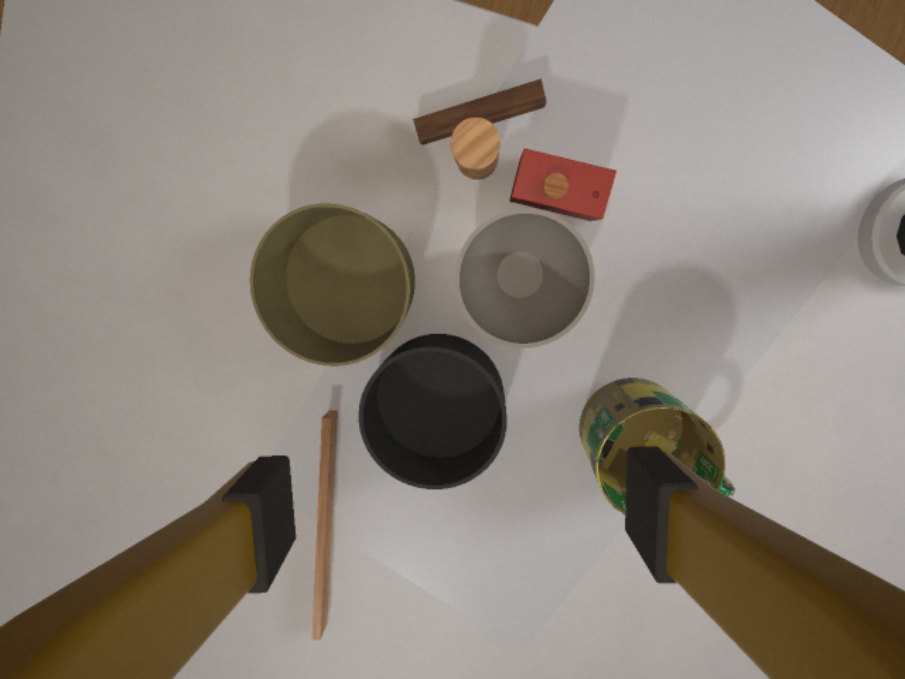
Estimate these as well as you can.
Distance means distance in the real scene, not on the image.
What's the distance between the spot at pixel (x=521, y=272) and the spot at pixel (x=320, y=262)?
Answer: 17.8 centimeters
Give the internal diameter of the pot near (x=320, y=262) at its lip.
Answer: 12.2 centimeters
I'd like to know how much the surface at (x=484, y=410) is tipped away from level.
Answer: 0 degrees
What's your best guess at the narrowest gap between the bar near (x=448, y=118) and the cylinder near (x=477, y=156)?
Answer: 0.5 centimeters
